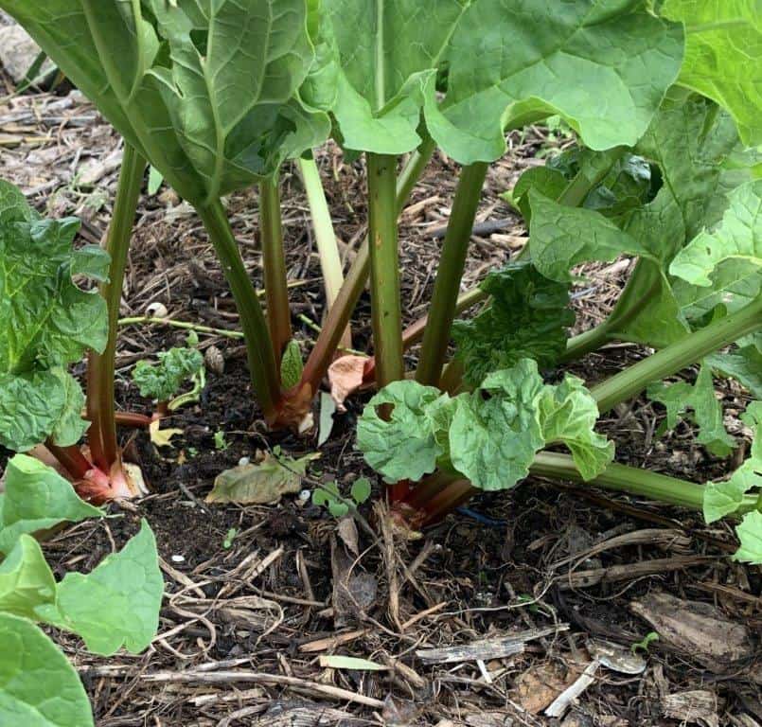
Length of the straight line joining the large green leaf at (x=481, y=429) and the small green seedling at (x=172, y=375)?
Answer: 293 mm
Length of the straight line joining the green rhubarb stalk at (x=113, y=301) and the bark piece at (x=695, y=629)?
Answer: 491 mm
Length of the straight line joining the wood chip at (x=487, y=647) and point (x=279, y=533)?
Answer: 186 mm
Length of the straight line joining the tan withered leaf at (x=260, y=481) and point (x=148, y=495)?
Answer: 90 mm
